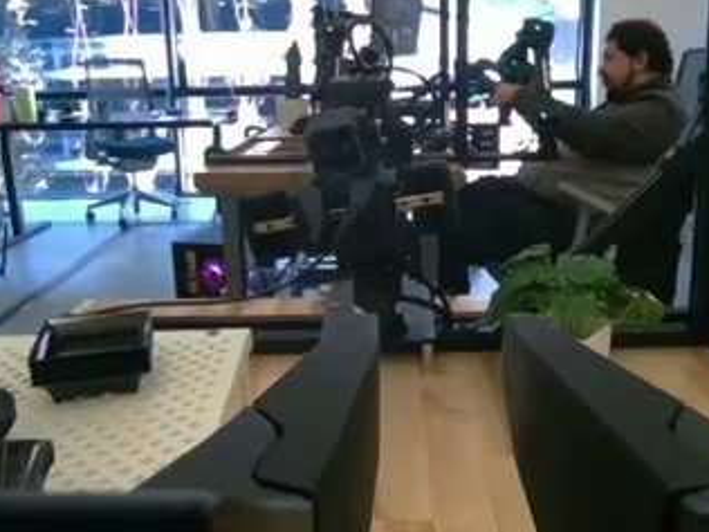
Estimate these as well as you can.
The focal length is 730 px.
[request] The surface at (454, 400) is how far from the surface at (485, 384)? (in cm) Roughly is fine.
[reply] 5 cm
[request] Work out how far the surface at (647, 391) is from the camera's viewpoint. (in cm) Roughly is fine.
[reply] 8 cm
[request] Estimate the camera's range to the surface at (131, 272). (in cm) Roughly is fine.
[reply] 404 cm
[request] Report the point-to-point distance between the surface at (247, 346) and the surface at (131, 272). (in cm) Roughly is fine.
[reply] 373 cm
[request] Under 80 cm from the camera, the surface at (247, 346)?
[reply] yes
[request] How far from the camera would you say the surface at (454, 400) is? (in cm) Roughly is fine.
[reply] 69 cm
